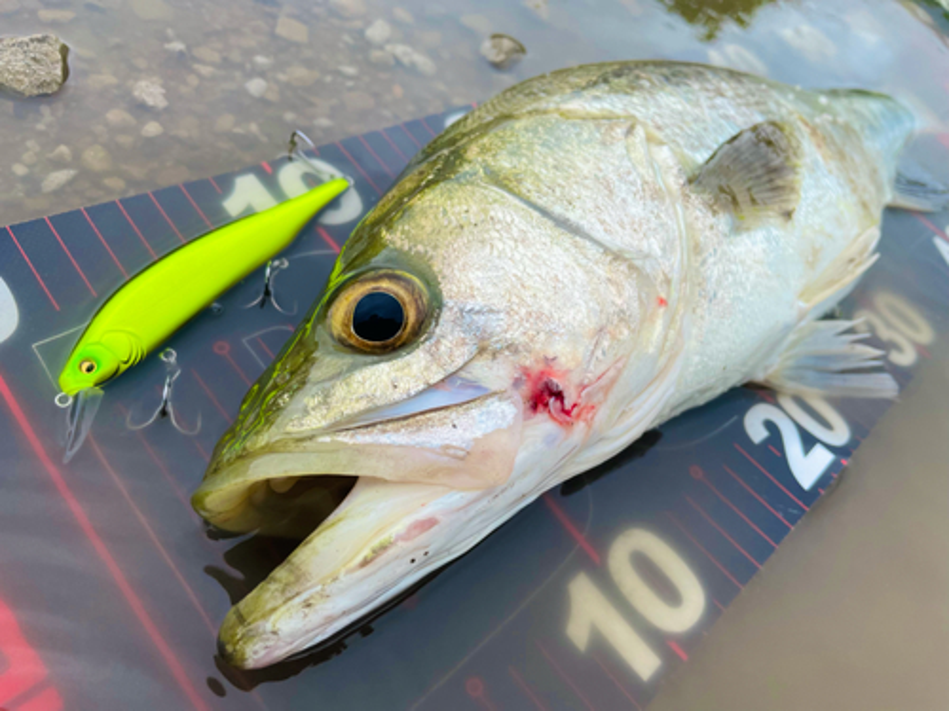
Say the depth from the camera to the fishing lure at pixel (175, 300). 21.5 cm
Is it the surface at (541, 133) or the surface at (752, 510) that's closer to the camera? the surface at (541, 133)
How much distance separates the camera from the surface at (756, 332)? 23.9 cm
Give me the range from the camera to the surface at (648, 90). 23.7 cm
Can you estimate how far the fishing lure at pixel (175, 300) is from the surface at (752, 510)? 20.0 cm
